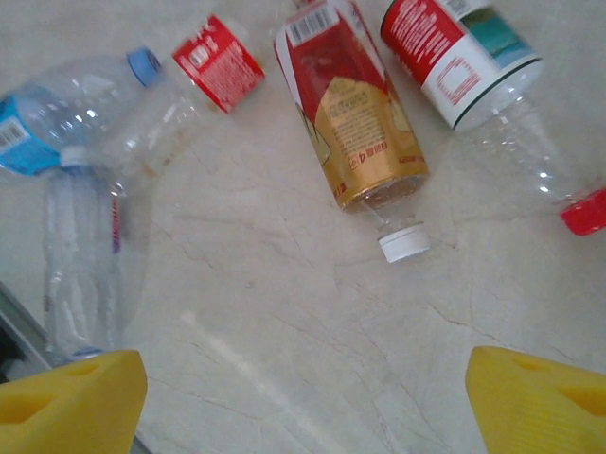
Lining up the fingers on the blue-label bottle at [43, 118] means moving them 22.3cm left and 1.7cm up.
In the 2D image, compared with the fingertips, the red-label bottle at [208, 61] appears higher.
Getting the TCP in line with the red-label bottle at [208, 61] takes 7.0cm left and 6.2cm up.
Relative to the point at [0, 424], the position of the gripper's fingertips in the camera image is higher.
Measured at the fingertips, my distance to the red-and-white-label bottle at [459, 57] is 21.5cm.
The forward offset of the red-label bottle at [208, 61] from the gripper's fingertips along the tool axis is 23.4cm.
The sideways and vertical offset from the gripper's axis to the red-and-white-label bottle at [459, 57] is 9.6cm right and 6.7cm up.
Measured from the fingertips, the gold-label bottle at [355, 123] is 17.6cm away.
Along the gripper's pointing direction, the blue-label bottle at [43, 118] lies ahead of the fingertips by 25.8cm.
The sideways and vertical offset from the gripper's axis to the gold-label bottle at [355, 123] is 3.3cm right and 2.9cm up.
